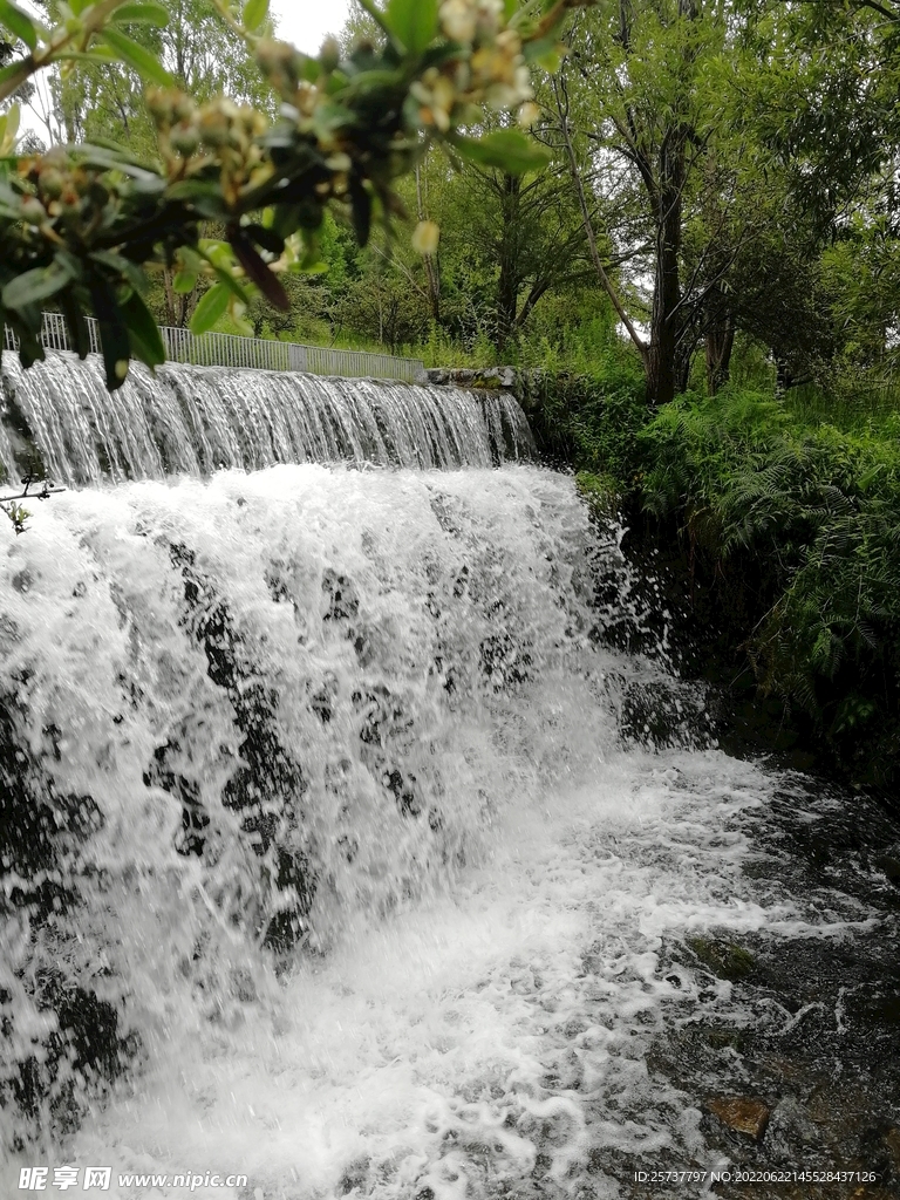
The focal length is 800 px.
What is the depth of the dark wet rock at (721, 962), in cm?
454.3
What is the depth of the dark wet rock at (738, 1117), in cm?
352.1
